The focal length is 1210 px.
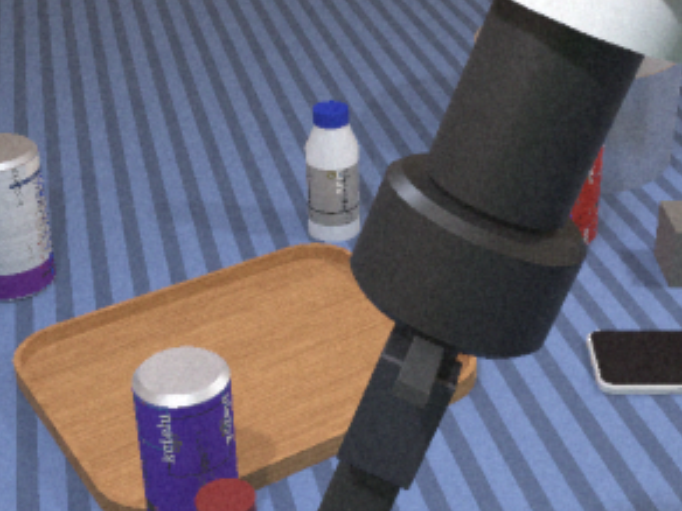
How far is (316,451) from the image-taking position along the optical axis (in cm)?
79.9

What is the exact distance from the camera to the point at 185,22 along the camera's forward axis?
5.087ft

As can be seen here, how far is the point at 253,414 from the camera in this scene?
0.846 m

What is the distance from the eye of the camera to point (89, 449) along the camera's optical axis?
2.688 feet

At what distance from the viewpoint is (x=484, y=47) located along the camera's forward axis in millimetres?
362

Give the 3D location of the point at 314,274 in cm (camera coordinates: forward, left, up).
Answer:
(100.3, 2.2, -1.5)

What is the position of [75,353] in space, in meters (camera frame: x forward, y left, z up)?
(0.914, 0.196, -0.072)

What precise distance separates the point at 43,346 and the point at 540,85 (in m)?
0.647

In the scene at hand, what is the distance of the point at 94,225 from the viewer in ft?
3.575

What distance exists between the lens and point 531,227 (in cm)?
37.0

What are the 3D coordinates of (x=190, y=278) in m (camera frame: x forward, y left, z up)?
(1.007, 0.124, -0.019)

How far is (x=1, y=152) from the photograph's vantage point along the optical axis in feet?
3.082

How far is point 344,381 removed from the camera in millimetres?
876
